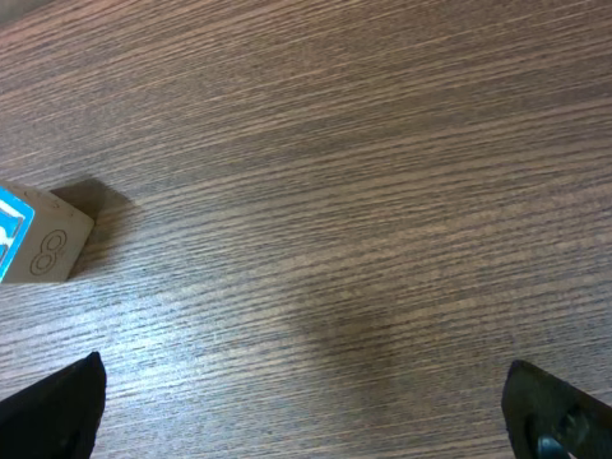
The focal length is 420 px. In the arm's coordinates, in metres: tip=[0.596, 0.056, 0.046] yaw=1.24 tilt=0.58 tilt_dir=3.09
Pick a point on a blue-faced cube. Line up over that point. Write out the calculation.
Blue-faced cube: at (18, 235)
Spot straight below the gripper: (331, 345)
Offset right in the picture ≈ -0.105 m
Offset up in the picture ≈ 0.037 m
Picture right, in the arm's axes = (cos(yaw), sin(yaw)) = (cos(1.24), sin(1.24)) = (0.325, 0.946)
Picture up, in the arm's axes = (-sin(yaw), cos(yaw)) = (-0.946, 0.325)
Move = offset right · picture right + offset up · picture up = -0.105 · (0.325, 0.946) + 0.037 · (-0.946, 0.325) = (-0.069, -0.087) m
Goal = tip + move = (0.596, 0.056) + (-0.069, -0.087) = (0.527, -0.031) m
Length of the move = √((-0.069)² + (-0.087)²) = 0.111 m
Lined up already (within 0.02 m)? 0.111 ≥ 0.02, so no
